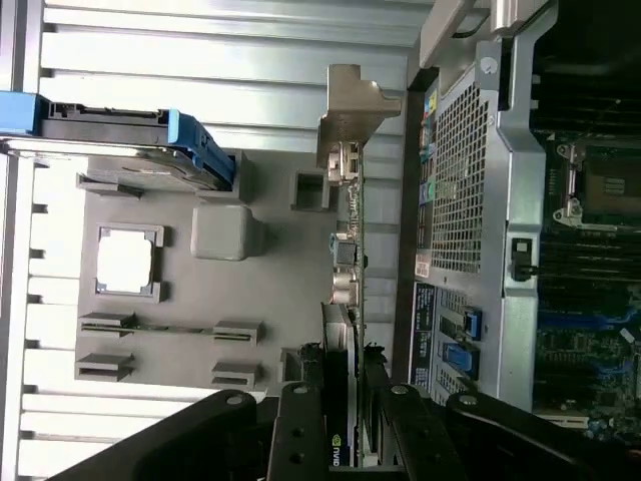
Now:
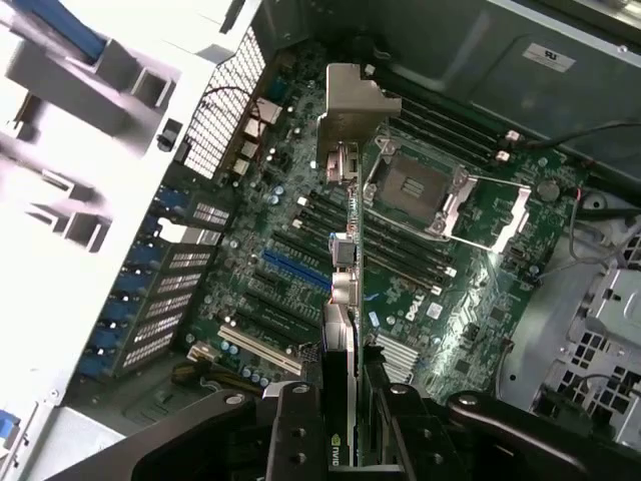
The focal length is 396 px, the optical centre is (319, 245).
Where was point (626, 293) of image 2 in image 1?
out of view
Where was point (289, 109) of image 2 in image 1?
hidden
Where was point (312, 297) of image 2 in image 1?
[557, 339]
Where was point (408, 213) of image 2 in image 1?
[621, 214]
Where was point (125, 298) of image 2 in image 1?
hidden
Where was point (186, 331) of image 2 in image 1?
hidden
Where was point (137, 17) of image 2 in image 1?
[228, 112]
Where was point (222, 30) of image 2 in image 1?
[501, 107]
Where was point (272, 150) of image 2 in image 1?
hidden
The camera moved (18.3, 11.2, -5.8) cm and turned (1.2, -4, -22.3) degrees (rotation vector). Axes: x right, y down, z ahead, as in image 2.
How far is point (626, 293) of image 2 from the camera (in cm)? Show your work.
Match in image 1: out of view, so can't triangulate
Depth by eye ~ 28.4 cm
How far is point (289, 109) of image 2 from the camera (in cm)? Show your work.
Match in image 1: hidden, so can't triangulate
Depth by eye ~ 36.4 cm
